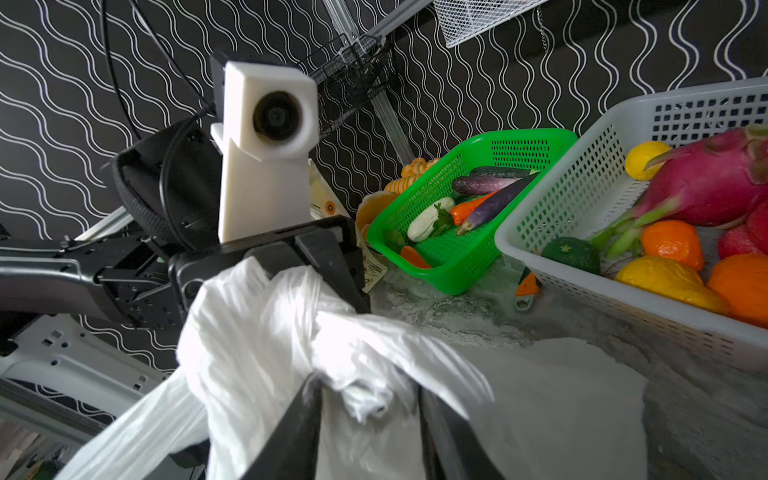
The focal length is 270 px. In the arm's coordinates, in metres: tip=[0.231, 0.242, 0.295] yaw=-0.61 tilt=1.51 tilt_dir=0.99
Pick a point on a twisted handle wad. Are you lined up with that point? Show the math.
Twisted handle wad: pixel (374, 395)
Going straight down, the gripper lands: below the picture
Error right in the picture: about 0.008 m
Error up in the picture: about -0.009 m (measured parallel to the ground, though from here the point appears above the landing spot)
Picture right, in the arm's axes = (cos(yaw), sin(yaw)) = (cos(-0.61), sin(-0.61)) = (0.820, -0.573)
Picture up, in the arm's axes = (-sin(yaw), cos(yaw)) = (0.573, 0.820)
Move = error right * picture right + error up * picture up = 0.008 * (0.820, -0.573) + (-0.009) * (0.573, 0.820) = (0.001, -0.012) m
Target = tip + move = (0.231, 0.242) + (0.001, -0.012) = (0.232, 0.230) m
Distance to move = sqrt(0.001^2 + (-0.012)^2) = 0.012 m
Lined up (within 0.02 m)? 0.012 < 0.02, so yes
